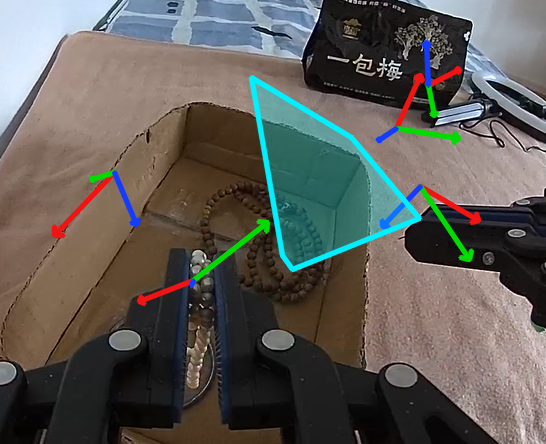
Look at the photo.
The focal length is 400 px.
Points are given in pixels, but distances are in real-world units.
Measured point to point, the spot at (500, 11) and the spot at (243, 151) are 200.2 centimetres apart.
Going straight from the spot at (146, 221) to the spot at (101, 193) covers 6.6 centimetres.
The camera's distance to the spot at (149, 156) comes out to 29.9 centimetres.
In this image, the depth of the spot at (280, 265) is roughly 30.7 centimetres.
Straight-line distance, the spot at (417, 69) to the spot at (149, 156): 40.9 centimetres.
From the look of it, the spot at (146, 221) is 30.4 centimetres from the camera.
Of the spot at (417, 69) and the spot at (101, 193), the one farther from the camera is the spot at (417, 69).
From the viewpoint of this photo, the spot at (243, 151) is 35.2 centimetres away.
